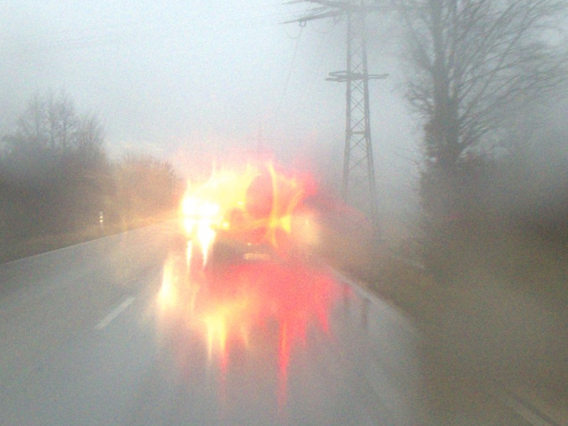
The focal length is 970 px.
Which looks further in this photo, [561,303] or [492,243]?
[492,243]

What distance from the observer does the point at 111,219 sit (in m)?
44.6

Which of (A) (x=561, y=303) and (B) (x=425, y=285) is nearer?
(A) (x=561, y=303)

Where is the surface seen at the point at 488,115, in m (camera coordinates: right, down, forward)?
(5.29, -2.41, 25.10)

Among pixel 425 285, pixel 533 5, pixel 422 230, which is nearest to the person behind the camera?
pixel 425 285

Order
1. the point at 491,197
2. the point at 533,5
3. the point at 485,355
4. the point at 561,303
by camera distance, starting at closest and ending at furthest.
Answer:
1. the point at 485,355
2. the point at 561,303
3. the point at 491,197
4. the point at 533,5

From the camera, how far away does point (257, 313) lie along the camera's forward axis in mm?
17543

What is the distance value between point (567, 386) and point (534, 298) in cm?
840

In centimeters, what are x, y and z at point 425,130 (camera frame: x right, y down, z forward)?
(378, -211, 2586)

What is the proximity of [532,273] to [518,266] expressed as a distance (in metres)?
0.27

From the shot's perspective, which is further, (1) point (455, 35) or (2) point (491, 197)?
(1) point (455, 35)

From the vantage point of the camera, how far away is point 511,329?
1174 centimetres

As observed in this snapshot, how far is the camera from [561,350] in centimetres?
955

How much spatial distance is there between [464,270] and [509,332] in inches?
372

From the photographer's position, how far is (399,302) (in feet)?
51.4

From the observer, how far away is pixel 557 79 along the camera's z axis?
2416cm

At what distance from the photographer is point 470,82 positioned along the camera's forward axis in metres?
26.2

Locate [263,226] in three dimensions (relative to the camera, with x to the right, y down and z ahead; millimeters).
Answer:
(-368, 235, 17626)

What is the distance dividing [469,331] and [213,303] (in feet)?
21.8

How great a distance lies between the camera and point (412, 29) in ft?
85.7

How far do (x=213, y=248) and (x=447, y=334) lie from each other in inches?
259

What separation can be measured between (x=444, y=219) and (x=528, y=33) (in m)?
6.08

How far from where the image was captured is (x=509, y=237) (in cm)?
1747
